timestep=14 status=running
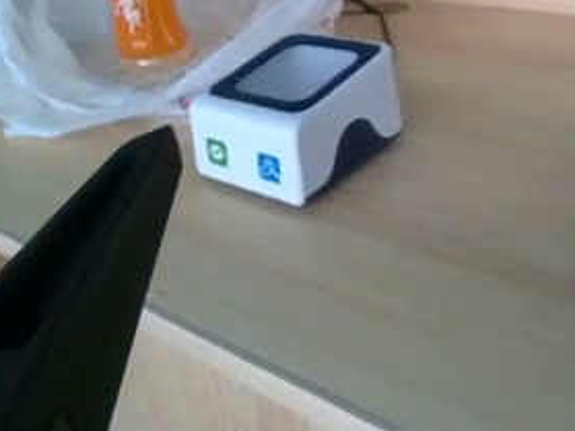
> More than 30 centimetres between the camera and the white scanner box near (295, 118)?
Yep.
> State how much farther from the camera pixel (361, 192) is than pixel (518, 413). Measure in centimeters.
Roughly 16.0 centimetres farther from the camera.
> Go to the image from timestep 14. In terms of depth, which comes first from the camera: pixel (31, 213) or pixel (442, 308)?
Pixel (442, 308).
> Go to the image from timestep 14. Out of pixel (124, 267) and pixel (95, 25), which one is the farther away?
The farther one is pixel (95, 25).
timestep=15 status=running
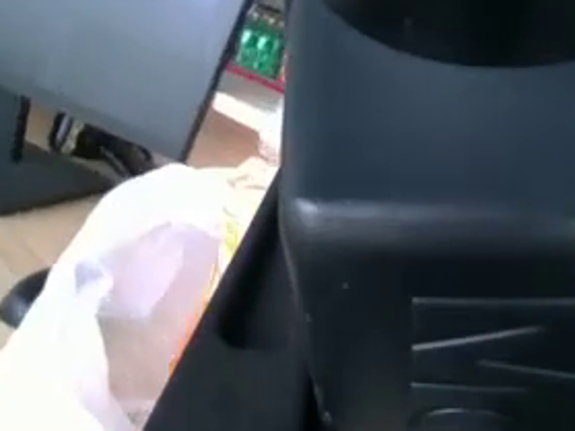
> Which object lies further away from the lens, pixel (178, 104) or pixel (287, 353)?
Pixel (178, 104) is deeper.
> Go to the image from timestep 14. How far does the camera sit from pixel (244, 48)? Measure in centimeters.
54.3 centimetres, roughly.
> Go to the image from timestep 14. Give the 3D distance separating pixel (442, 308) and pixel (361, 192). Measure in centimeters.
They're about 12.2 centimetres apart.
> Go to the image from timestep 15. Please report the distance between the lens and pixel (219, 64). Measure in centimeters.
Pixel (219, 64) sits about 71.5 centimetres away.
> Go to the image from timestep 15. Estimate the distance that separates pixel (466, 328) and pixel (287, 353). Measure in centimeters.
Just about 2.7 centimetres.
